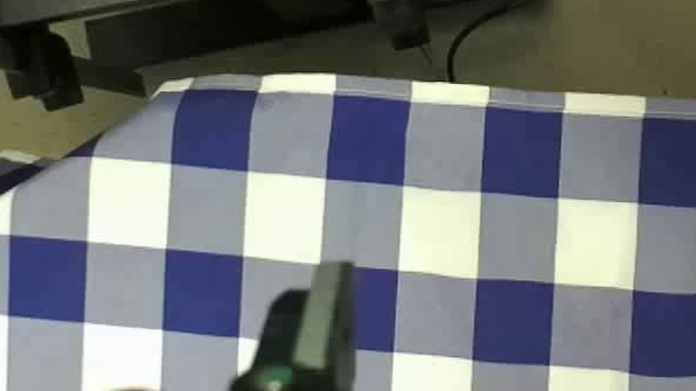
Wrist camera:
### How far away from the viewer does pixel x=277, y=107 sit in cm? Answer in JSON.
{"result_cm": 45.1}

### Is pixel x=535, y=41 more remote from the camera than pixel x=397, y=193? Answer in JSON.
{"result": true}

### Can you tell how far pixel x=426, y=213 is from the camera in cm? Answer in JSON.
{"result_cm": 44.0}

### What depth does the camera see pixel x=594, y=306 at in cm? Answer in JSON.
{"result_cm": 43.2}

### Depth to pixel x=614, y=367, please. I need it in cm. Answer in JSON.
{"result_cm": 43.3}

### how far apart pixel x=426, y=213 and pixel x=535, y=41
I need it in cm. Answer in JSON.
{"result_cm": 79.1}

### Is it more than 90 cm from the camera to pixel x=461, y=146? Answer in JSON.
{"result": false}

### What's the spatial distance between pixel x=277, y=107 and pixel x=397, y=193 in cm? Answer in JSON.
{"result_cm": 7.7}

